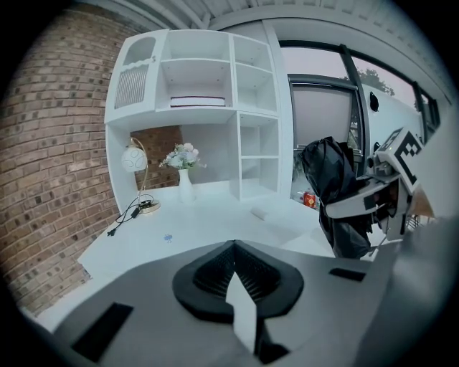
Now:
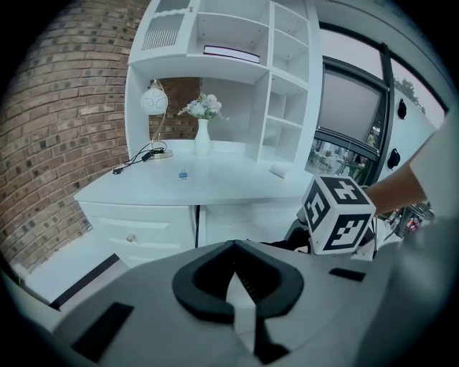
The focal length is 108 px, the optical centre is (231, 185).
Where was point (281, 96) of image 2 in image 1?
[255, 128]
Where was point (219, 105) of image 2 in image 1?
[195, 153]
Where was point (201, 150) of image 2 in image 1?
[185, 197]
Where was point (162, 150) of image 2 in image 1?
[149, 203]
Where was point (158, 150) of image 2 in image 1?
[145, 203]
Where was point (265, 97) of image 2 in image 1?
[236, 139]
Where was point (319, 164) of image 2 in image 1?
[306, 180]
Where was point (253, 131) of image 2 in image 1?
[232, 170]
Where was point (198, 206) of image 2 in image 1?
hidden
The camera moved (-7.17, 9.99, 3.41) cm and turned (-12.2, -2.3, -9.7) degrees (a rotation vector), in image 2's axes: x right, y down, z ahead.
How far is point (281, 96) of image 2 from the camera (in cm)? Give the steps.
Same point in image 1: (255, 128)
Lens distortion: too large to triangulate
Depth by eye ≈ 62.0 cm
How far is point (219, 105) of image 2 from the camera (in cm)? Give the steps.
Same point in image 1: (195, 153)
Lens distortion: too large to triangulate
Depth by eye ≈ 52.0 cm
